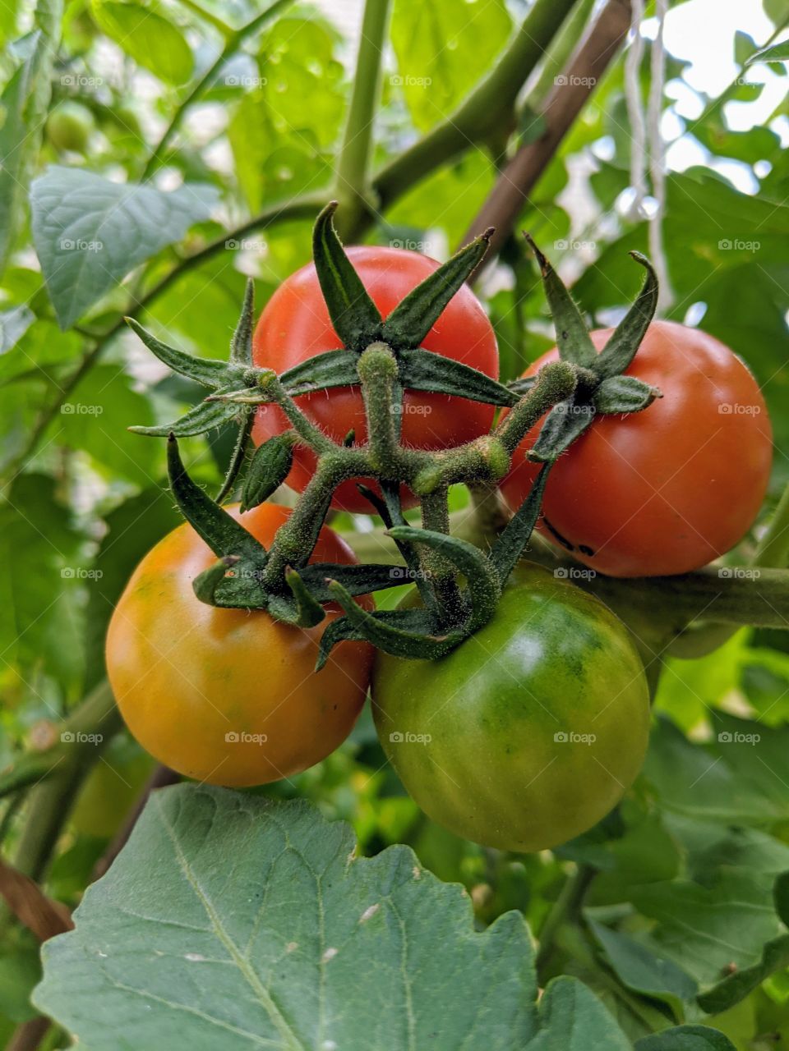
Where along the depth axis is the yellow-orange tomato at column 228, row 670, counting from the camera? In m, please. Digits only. 0.208
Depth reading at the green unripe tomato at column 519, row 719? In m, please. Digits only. 0.199
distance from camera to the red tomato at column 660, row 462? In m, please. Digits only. 0.217
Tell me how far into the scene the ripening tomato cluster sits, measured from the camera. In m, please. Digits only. 0.205
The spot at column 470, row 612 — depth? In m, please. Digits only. 0.208
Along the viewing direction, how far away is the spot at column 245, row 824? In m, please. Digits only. 0.217
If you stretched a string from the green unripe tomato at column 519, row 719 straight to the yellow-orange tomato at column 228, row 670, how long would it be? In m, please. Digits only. 0.047
